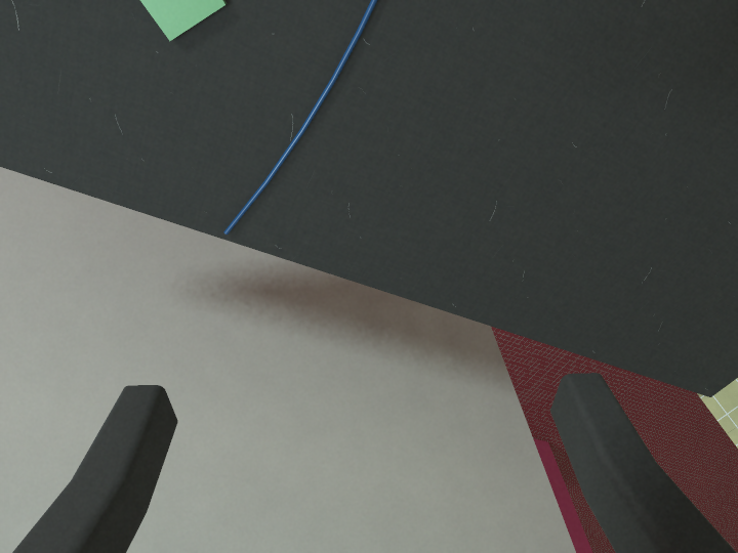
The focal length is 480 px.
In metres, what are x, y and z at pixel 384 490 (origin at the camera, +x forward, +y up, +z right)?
(0.706, -0.311, 0.023)

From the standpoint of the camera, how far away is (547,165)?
41.4cm

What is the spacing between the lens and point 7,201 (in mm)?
805

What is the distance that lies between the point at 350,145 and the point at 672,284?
0.37 meters

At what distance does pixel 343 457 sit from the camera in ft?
2.35

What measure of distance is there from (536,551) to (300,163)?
693 mm

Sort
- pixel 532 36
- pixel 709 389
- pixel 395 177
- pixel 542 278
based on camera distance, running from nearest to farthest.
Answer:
pixel 532 36 → pixel 395 177 → pixel 542 278 → pixel 709 389

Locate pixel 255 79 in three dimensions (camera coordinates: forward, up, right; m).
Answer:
(0.355, 0.145, -0.083)

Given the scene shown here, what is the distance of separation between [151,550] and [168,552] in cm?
1.8

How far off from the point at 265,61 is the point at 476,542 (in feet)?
2.26

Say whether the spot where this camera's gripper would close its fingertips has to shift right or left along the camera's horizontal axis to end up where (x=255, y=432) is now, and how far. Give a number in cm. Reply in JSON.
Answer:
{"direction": "left", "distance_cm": 15.9}

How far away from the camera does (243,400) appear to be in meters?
0.71

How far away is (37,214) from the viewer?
0.81 metres

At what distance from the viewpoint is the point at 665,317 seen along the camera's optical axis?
1.767 feet

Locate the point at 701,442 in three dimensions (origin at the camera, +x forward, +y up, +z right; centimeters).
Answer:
(216.5, -74.4, 148.5)

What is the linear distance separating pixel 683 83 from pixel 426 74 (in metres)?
0.20

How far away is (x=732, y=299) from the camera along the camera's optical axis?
527 mm

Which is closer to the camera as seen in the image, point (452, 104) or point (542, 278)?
point (452, 104)

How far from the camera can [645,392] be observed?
1909 mm

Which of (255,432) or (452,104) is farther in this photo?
(255,432)

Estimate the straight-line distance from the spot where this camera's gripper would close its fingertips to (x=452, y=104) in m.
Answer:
0.31

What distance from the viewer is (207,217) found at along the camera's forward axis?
423 mm

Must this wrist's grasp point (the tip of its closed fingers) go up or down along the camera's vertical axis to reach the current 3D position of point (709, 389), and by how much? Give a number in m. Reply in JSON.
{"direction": "down", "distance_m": 0.116}

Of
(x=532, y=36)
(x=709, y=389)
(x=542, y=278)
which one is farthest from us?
(x=709, y=389)

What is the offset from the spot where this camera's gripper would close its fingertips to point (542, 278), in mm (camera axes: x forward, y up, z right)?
(373, 29, 177)

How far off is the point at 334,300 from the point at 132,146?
25.10 inches
